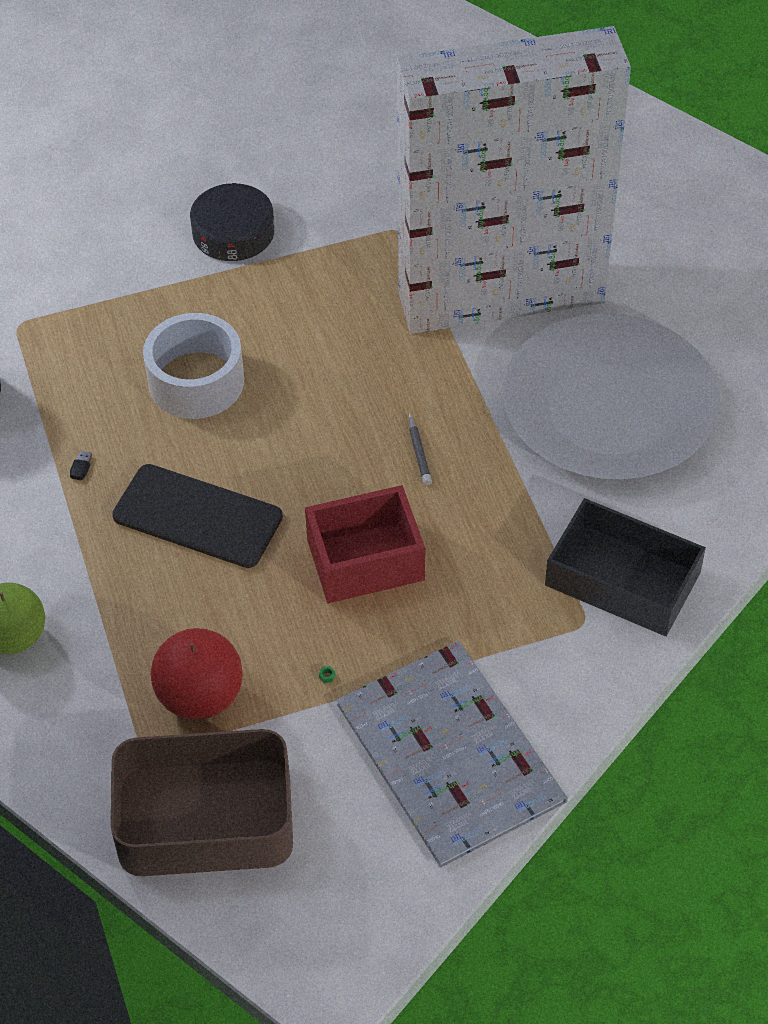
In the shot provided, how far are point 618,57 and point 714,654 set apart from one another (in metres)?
1.105

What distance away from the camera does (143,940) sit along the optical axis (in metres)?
2.426

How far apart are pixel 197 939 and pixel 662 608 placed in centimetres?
48.8

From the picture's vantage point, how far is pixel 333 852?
163.8 cm

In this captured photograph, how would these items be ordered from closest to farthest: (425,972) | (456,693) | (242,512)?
(425,972), (456,693), (242,512)

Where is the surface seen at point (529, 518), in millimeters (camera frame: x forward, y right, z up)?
(1838, 134, -6)

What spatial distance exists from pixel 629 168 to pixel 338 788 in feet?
2.617

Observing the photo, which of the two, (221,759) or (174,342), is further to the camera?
(174,342)

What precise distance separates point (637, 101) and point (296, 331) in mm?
492

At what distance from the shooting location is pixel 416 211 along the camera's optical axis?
6.038 feet

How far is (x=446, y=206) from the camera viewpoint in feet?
6.046

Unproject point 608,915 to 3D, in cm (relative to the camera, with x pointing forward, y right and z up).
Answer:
(243.8, 27.5, -49.4)

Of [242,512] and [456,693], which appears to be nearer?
[456,693]

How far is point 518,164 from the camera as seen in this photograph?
1.818 meters

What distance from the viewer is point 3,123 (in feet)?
7.103

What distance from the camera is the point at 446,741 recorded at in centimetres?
168.8

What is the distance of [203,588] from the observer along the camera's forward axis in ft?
5.893
